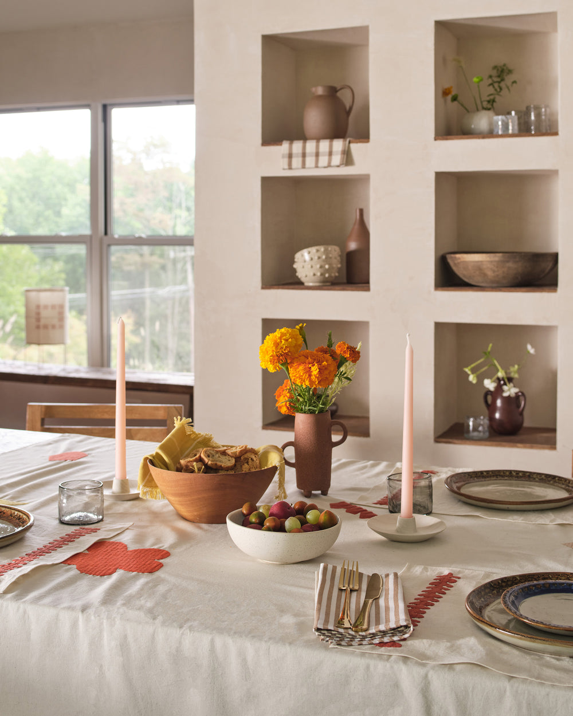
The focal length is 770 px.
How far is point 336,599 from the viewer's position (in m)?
1.03

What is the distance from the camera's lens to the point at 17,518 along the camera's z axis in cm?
136

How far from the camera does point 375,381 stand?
113 inches

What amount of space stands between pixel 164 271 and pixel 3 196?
43.4 inches

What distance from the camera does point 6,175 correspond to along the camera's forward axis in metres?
4.36

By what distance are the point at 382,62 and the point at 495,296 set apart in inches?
36.9

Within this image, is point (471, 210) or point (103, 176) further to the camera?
point (103, 176)

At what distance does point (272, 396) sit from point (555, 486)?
166 centimetres

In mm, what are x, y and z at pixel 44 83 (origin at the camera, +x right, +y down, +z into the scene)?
(-1291, -1465, 4109)

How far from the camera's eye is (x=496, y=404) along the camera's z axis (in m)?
2.81

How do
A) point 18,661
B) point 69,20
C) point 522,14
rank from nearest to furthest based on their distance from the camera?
1. point 18,661
2. point 522,14
3. point 69,20

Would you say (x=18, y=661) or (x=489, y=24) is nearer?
(x=18, y=661)

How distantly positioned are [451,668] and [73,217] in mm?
3790

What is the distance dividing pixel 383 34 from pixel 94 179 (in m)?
1.94

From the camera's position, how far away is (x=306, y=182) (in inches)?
129

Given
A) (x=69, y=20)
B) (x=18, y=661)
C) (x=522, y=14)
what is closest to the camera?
(x=18, y=661)

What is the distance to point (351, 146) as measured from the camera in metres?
2.84

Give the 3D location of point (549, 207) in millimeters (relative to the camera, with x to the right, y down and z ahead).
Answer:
(996, -570, 2922)

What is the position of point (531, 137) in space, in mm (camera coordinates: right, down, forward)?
(839, -756, 2639)

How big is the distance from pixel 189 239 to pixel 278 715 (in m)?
3.26

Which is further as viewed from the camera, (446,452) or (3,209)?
(3,209)

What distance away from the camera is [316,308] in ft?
9.58

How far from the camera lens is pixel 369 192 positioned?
3.15m
